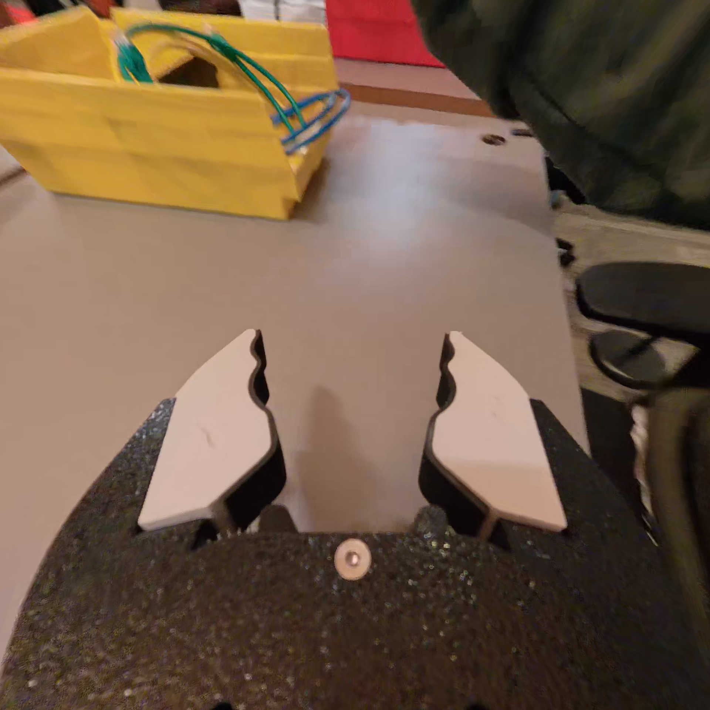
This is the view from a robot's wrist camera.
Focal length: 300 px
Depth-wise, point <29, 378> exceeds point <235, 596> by 0.156 m.
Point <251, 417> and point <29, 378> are 0.226 m apart.
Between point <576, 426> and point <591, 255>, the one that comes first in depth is point <576, 426>.
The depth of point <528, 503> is 0.061 m.
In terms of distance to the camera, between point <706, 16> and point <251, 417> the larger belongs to point <706, 16>.
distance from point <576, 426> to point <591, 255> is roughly 1.642 m
